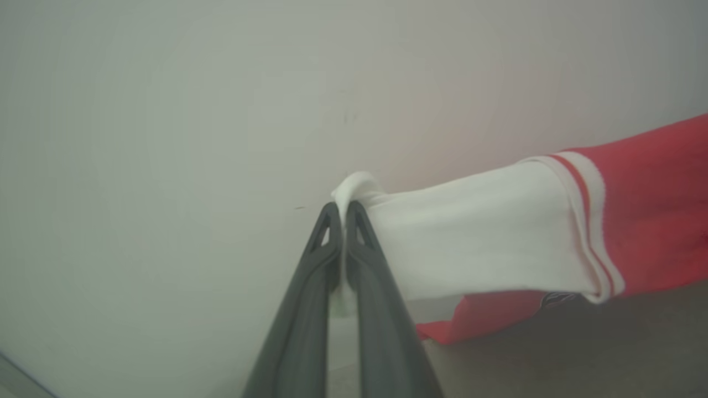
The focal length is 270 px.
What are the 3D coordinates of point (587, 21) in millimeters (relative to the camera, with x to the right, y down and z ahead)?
(281, -202, 303)

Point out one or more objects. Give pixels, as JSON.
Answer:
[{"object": "white sleeve", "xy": [475, 232]}]

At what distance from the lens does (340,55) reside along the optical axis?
12.58 inches

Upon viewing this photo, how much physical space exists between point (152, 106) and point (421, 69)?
0.315 m

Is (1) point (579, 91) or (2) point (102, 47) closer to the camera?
(2) point (102, 47)

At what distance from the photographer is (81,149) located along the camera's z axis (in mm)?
291

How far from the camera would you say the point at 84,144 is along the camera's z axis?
29.1 centimetres

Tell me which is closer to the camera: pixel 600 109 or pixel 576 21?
pixel 576 21

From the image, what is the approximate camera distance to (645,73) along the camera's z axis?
0.323 m

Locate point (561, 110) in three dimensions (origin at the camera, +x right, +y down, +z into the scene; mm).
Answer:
(272, -104, 340)

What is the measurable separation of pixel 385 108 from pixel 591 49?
26.2 centimetres

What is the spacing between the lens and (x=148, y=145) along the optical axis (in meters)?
0.302

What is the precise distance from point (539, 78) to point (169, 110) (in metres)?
0.444

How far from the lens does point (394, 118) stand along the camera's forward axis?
34.5cm

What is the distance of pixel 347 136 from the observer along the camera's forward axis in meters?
0.353

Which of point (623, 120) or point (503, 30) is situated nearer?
point (503, 30)

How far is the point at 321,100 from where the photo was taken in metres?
0.337

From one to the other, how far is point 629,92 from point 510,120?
0.163 m
